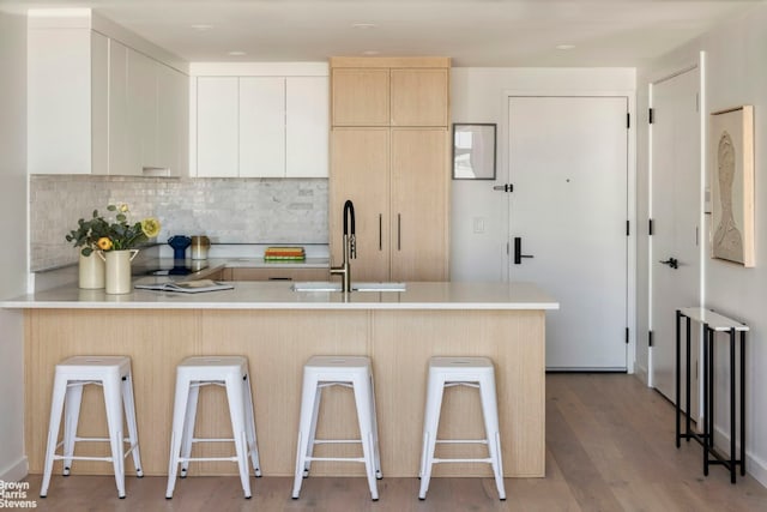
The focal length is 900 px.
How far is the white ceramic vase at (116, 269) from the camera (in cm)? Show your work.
Endpoints: (118, 250), (118, 295)
Physical span ≈ 22.7 cm
Apparent span = 295 - 250 = 45 px
Distance = focal length * physical span / apparent span = 900 * 22.7 / 45 = 454.0 cm
